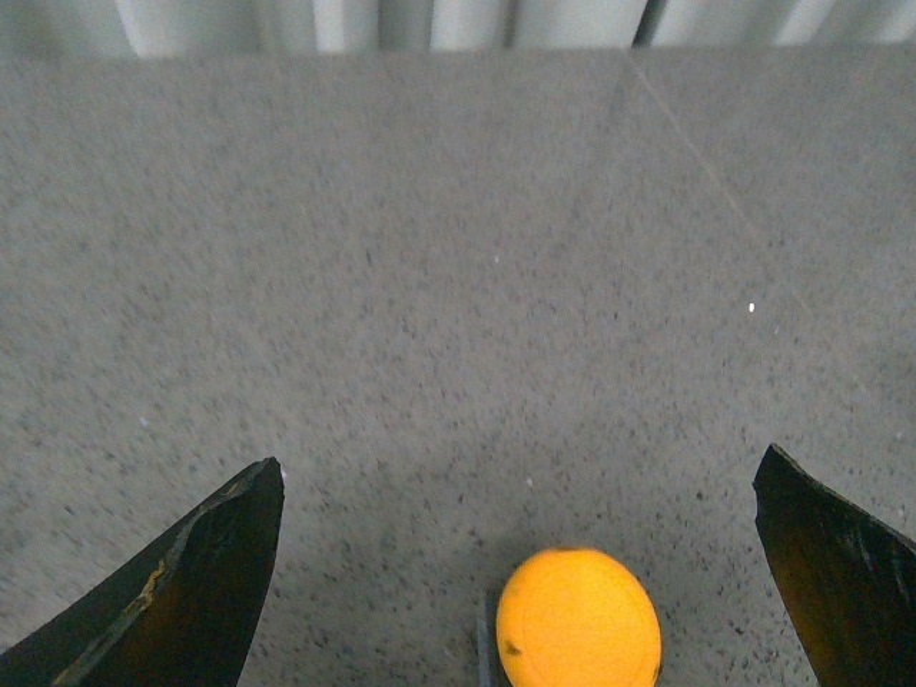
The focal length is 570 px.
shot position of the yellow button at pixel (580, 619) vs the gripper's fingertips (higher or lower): lower
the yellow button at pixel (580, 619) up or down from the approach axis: down
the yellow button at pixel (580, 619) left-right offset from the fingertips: right by 2.1 centimetres
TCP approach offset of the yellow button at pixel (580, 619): 0.8 centimetres
